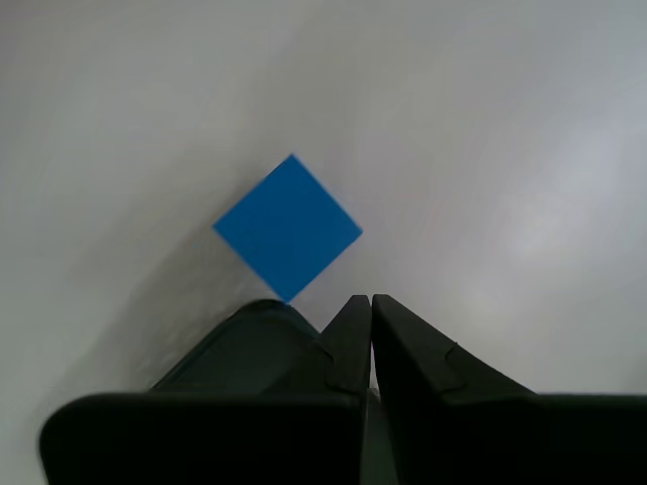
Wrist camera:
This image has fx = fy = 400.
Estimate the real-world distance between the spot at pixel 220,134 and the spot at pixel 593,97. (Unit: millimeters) 246 mm
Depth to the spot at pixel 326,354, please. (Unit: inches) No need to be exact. 3 in
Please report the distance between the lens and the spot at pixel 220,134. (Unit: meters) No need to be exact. 0.23 m
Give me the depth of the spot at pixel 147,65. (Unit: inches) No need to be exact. 9 in
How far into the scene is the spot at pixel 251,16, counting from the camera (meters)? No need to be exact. 0.23 m
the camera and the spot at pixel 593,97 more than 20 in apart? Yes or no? No
